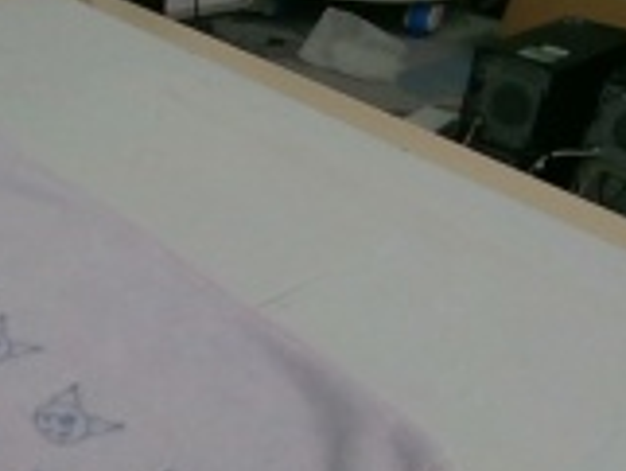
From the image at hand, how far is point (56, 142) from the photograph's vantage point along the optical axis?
47.9 cm

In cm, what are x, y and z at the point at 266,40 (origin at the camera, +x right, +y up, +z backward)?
(-16.2, 63.0, -282.9)

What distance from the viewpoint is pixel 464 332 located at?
36.7 cm

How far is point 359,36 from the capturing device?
2784mm

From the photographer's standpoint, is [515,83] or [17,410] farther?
[515,83]

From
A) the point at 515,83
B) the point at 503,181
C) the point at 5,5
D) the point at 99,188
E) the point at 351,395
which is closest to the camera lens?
the point at 351,395

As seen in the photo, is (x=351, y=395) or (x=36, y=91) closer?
(x=351, y=395)

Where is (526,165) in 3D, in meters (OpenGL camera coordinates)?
(0.421, 0.137, -1.818)

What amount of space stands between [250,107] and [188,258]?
0.197m

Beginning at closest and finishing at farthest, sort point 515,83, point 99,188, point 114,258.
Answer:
point 114,258 < point 99,188 < point 515,83

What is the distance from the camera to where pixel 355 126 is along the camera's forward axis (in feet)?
1.803

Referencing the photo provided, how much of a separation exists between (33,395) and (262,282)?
125 millimetres

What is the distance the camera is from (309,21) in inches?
119.55

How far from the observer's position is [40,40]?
2.069 feet

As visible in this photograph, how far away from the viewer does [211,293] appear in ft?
1.176

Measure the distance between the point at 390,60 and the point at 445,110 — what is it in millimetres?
378

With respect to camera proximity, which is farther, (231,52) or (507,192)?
(231,52)

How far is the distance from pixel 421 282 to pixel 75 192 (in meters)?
0.176

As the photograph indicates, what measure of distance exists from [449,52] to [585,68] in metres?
1.106

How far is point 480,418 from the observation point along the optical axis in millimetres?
320

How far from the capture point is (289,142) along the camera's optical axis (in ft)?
1.694

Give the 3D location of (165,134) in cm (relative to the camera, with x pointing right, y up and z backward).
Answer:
(-8.9, 6.1, -50.7)

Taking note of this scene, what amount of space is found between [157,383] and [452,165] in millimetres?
267
